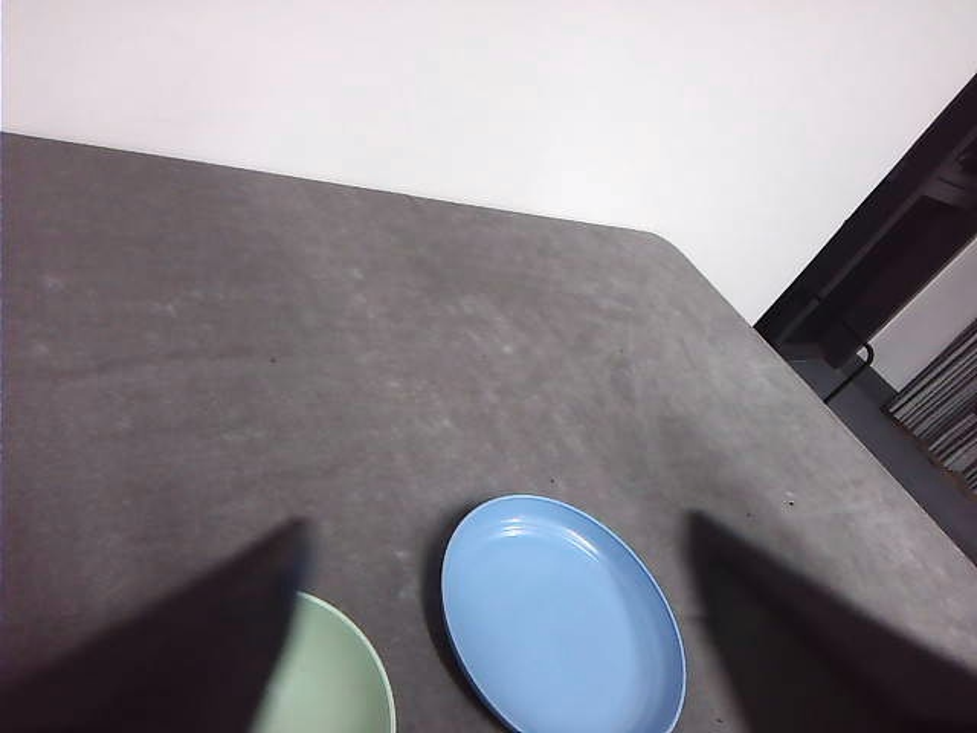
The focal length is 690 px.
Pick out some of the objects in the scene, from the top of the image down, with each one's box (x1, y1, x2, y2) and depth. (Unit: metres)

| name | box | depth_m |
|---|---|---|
| blue plate | [441, 495, 685, 733] | 0.515 |
| light green plate | [252, 593, 395, 733] | 0.384 |

